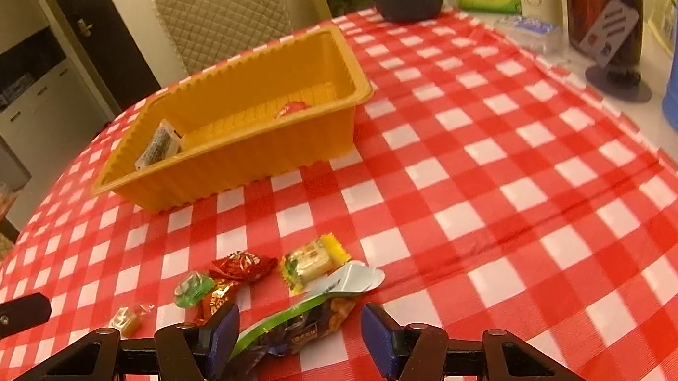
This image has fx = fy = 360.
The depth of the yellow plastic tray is 449 millimeters.
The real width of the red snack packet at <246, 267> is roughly 23 millimeters.
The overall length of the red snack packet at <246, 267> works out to 42 millimeters.
